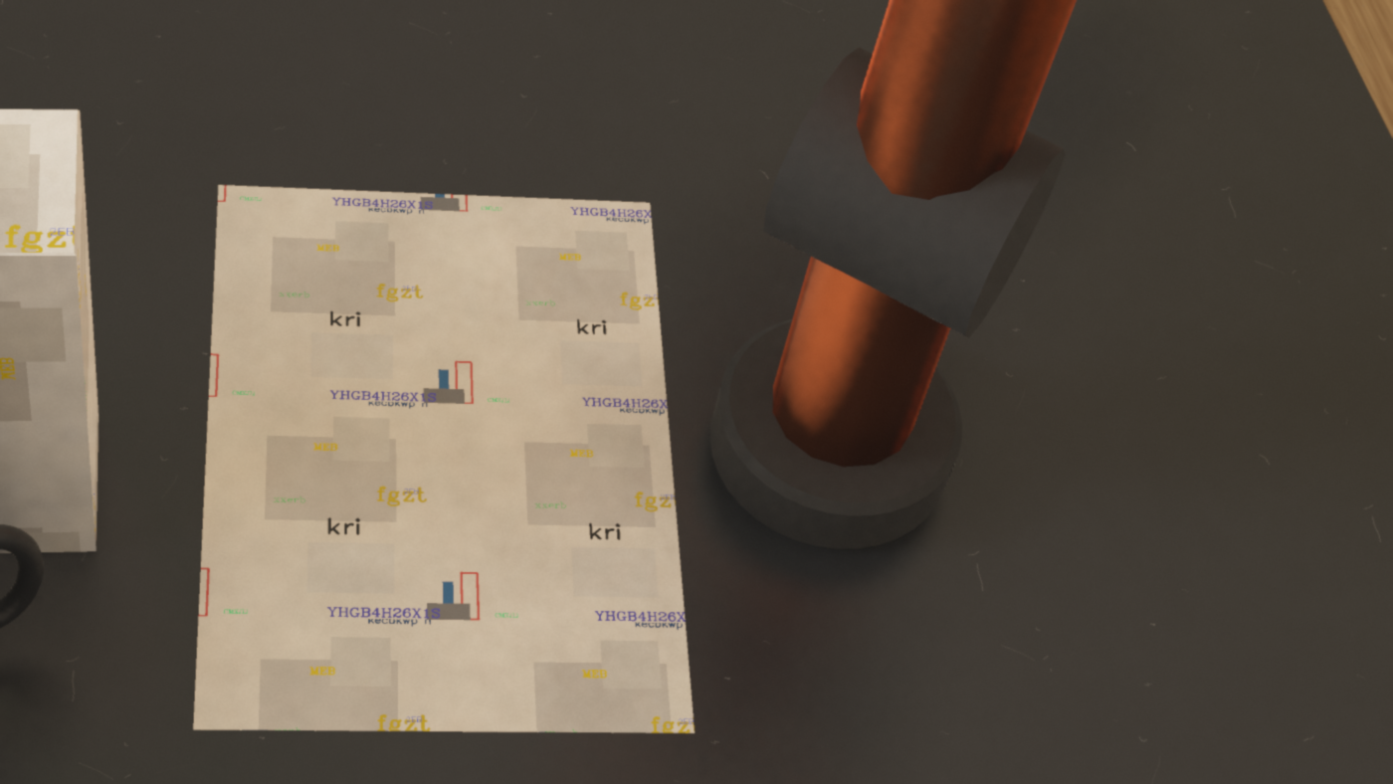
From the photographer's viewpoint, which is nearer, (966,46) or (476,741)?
(966,46)

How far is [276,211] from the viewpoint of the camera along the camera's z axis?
1.228m

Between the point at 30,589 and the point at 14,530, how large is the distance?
3.9 centimetres

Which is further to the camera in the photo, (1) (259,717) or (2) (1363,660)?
(2) (1363,660)

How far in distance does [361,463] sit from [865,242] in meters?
0.270

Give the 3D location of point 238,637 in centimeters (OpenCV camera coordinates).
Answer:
(-19.5, 10.4, 108.7)

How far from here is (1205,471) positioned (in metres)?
1.219

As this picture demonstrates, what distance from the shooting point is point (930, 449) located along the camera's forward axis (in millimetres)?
1158

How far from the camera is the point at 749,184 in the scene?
1.285 metres

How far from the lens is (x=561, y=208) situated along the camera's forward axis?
1.256 meters

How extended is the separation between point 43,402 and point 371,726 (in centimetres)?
19.2

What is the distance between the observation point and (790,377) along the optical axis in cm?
112.8

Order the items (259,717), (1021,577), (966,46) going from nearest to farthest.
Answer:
1. (966,46)
2. (259,717)
3. (1021,577)

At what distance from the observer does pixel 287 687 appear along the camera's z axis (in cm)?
107.6

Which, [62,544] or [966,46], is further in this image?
[62,544]

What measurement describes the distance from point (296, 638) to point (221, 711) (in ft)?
0.154

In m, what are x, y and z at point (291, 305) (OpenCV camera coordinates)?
(-0.189, -0.040, 1.196)

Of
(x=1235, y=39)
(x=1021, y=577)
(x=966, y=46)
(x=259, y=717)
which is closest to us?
(x=966, y=46)

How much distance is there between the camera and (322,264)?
1.213m

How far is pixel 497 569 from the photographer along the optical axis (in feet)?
3.696

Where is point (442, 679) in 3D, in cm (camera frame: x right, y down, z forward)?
(-10.8, 12.2, 109.0)

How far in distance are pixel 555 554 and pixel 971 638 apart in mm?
189

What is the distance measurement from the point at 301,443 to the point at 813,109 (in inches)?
11.61
